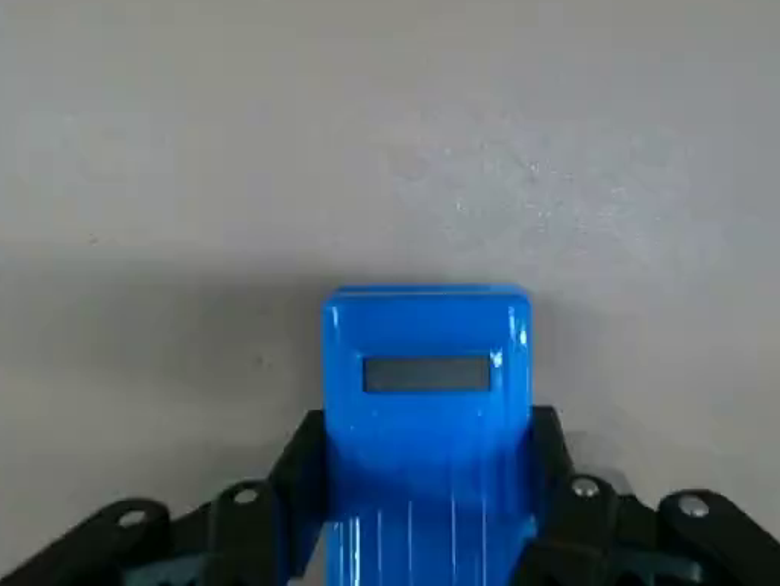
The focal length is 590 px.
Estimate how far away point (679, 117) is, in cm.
17.8
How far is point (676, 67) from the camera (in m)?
0.179
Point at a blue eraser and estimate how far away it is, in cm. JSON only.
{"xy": [430, 389], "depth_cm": 13.8}
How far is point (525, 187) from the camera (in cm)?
17.4
